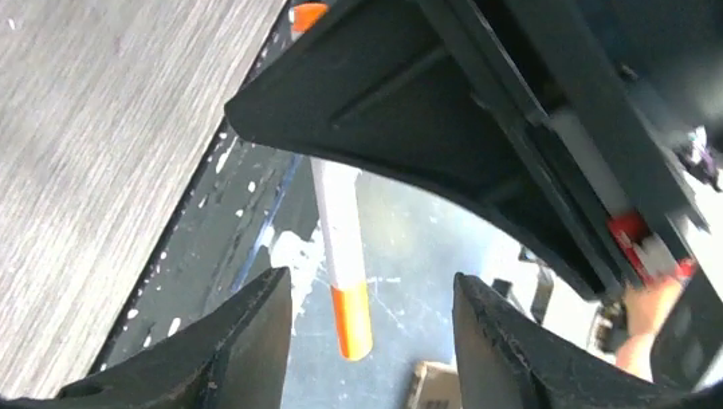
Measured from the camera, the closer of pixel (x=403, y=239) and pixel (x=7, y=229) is pixel (x=7, y=229).
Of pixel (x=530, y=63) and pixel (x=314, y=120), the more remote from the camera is pixel (x=314, y=120).
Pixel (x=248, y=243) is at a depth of 341 mm.
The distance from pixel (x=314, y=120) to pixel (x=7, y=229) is 140 mm.
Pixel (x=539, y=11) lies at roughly 114 mm from the camera.
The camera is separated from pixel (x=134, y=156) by 266 mm.
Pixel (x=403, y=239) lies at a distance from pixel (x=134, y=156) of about 281 mm.
